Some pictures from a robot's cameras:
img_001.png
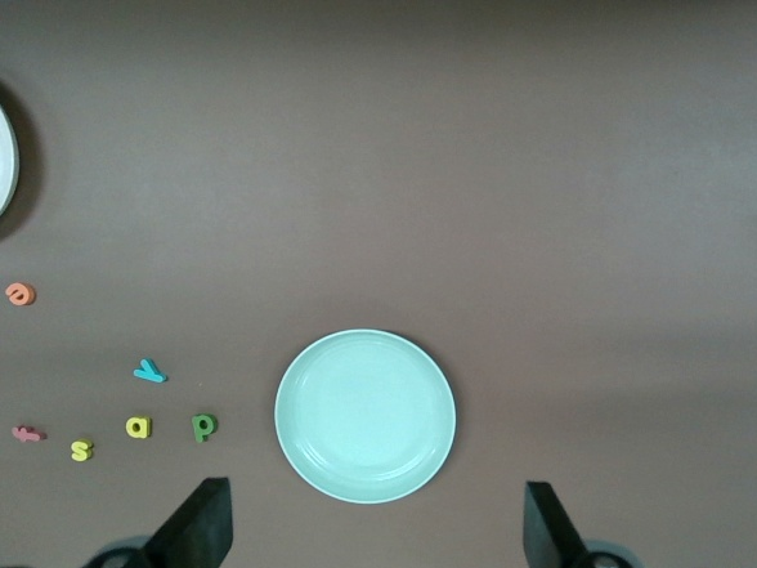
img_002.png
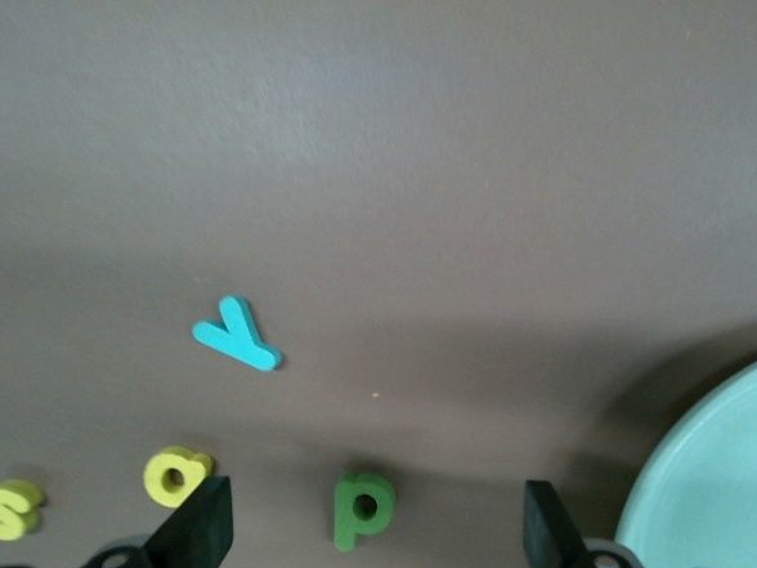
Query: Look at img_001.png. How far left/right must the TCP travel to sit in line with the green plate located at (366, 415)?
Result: Left by 0.041 m
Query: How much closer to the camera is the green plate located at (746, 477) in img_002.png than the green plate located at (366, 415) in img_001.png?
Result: 0.371 m
